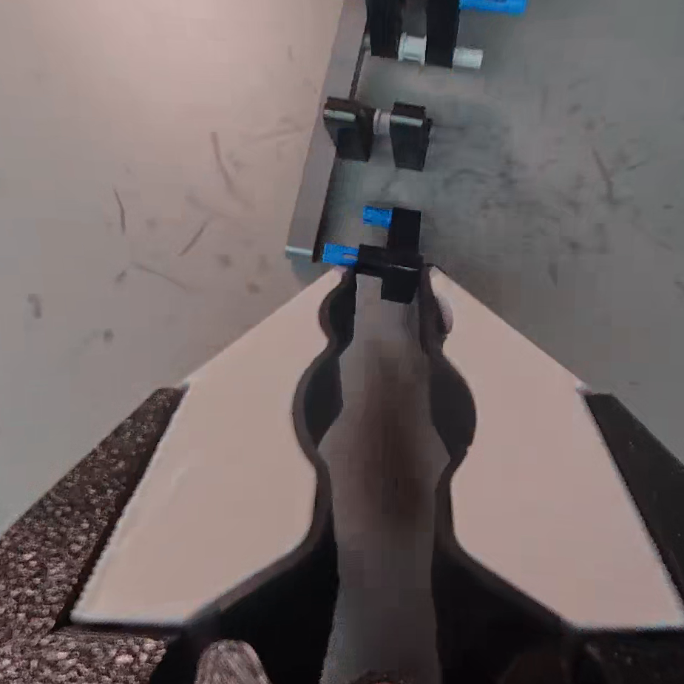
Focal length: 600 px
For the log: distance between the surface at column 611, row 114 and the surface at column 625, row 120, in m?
0.005 m
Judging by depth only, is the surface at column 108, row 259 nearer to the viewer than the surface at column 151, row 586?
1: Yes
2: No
2
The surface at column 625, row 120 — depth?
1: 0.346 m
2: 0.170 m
2
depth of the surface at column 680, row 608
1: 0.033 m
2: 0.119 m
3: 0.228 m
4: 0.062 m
4
